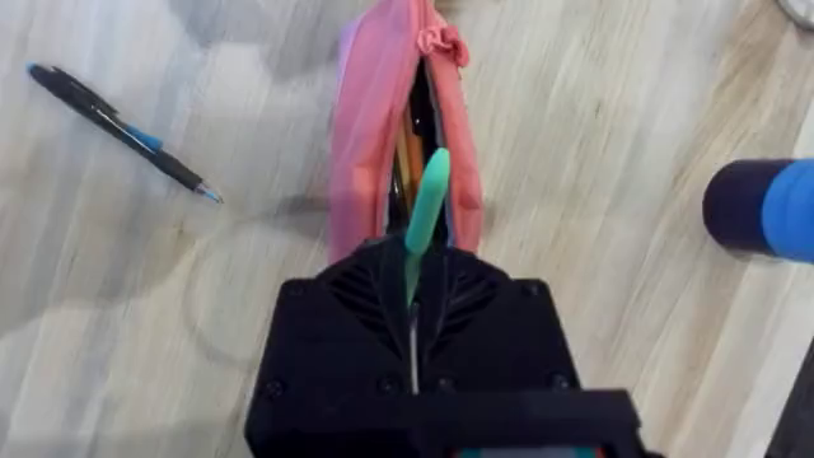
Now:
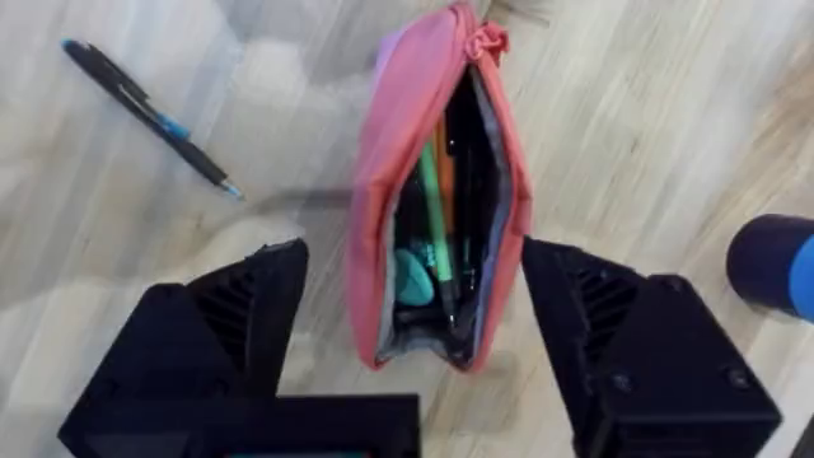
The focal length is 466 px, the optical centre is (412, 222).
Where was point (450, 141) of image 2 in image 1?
[416, 121]
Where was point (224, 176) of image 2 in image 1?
[199, 180]
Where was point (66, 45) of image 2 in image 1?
[31, 69]
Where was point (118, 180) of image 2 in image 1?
[97, 196]
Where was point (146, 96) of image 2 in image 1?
[115, 111]
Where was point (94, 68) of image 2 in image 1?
[61, 89]
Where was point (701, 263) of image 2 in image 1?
[678, 215]
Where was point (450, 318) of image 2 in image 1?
hidden
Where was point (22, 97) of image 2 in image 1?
out of view
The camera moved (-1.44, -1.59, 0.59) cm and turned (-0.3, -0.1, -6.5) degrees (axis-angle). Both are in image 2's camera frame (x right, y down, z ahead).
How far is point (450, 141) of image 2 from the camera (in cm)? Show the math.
Match in image 1: (416, 121)
Lens distortion: small
With the camera's turn undone = (416, 121) rotated by (0.3, 0.1, 6.5) degrees = (428, 120)
Shift in x = 428 − 450 = -22 px
Pixels from centre = 428 − 412 = 16 px
Depth = (focal length × move right − pixels from centre × move ahead) ÷ shift = (466 × (-1.44) − 16 × 0.59) ÷ (-22) = (-671.04 − 9.44) ÷ (-22) = -680.48 ÷ (-22) = 30.9 cm
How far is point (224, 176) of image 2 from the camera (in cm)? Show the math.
Match in image 1: (199, 180)
Lens distortion: small
With the camera's turn undone = (199, 180) rotated by (0.3, 0.1, 6.5) degrees = (206, 154)
Shift in y = 154 − 176 = -22 px
Pixels from centre = 154 − 222 = -68 px
Depth = (focal length × move down − pixels from centre × move ahead) ÷ shift = (466 × (-1.59) − (-68) × 0.59) ÷ (-22) = (-740.94 − (-40.12)) ÷ (-22) = -700.82 ÷ (-22) = 31.9 cm
